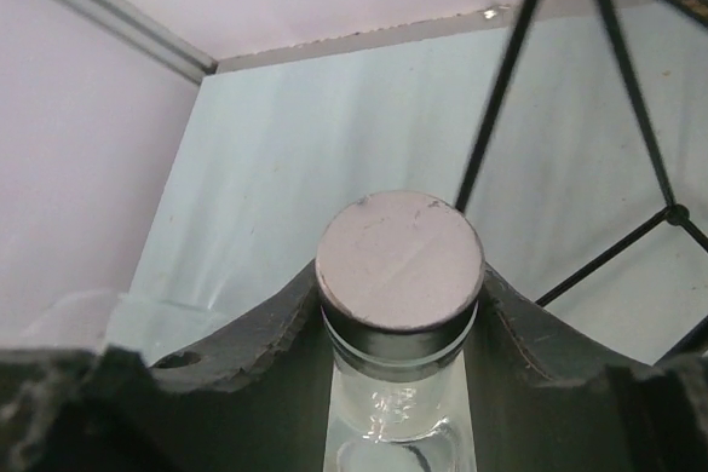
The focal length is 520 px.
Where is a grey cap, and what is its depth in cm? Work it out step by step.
Pixel: (398, 257)
Endpoints: (385, 193), (418, 359)
Span in pixels = √((418 - 385)² + (359 - 193)²) = 169 px
Physical span ≈ 3.7 cm
Distance = focal length × physical span / span in pixels = 520 × 3.7 / 169 = 11.4 cm
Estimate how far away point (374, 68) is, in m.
0.45
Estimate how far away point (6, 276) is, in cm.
48.8
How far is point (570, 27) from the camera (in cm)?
35.9
